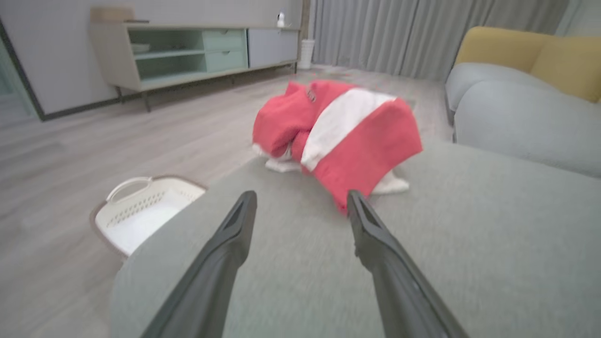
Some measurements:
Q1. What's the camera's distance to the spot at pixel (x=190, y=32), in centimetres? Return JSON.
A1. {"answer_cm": 162.0}

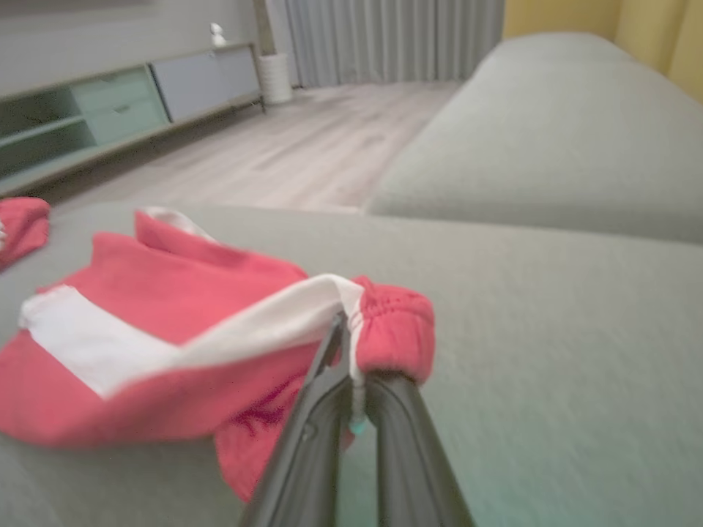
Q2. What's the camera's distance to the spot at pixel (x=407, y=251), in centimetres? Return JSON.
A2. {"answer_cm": 29.7}

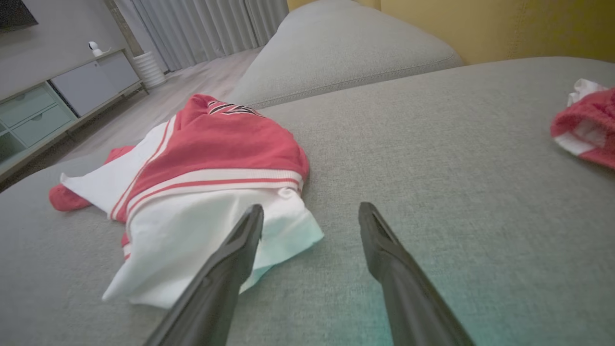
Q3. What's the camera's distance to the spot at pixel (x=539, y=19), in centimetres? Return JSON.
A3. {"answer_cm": 35.8}

